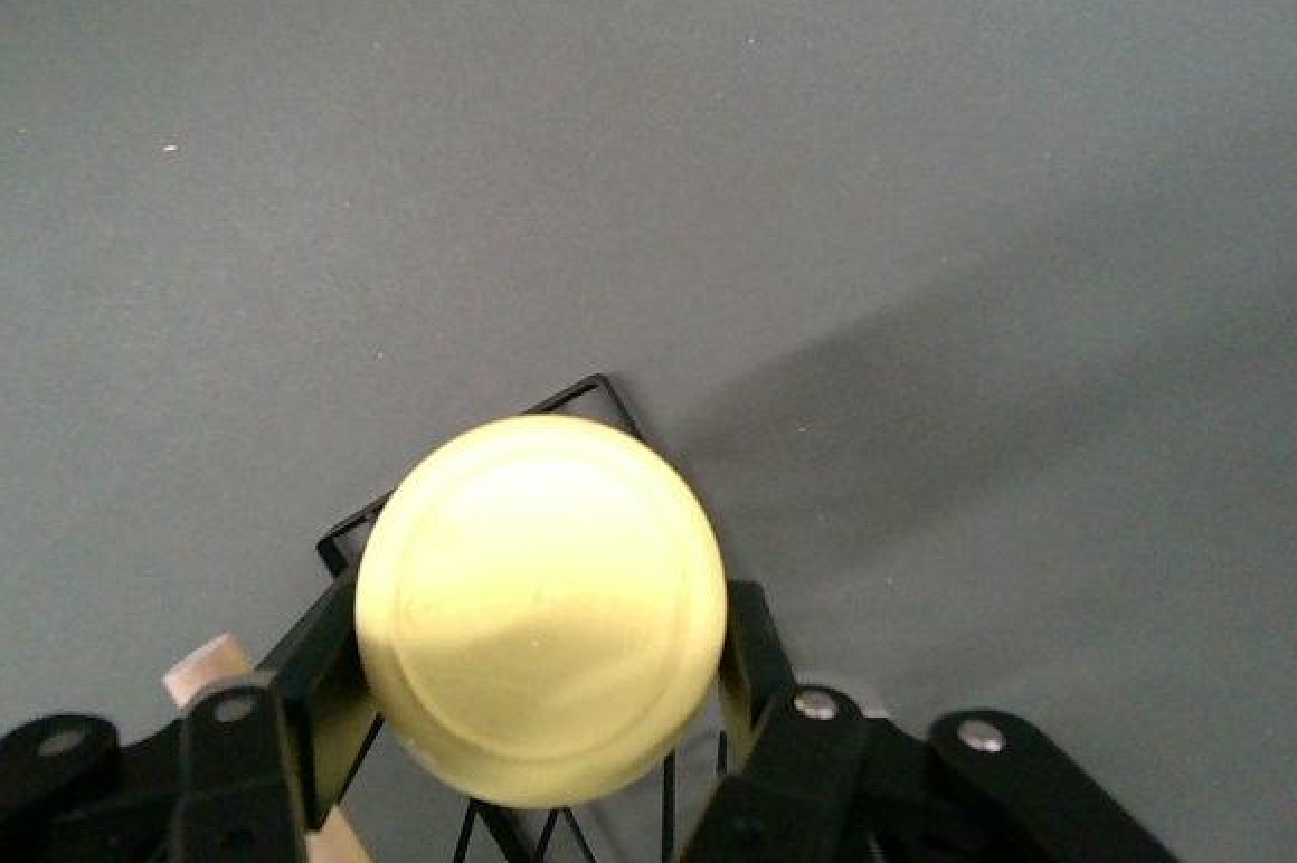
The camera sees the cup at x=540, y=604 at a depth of 140 mm.
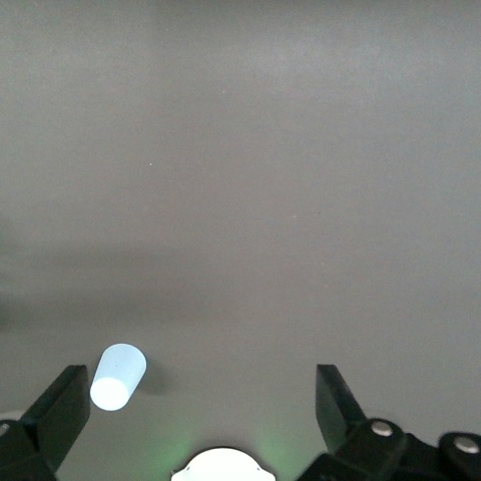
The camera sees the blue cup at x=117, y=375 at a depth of 565 mm.
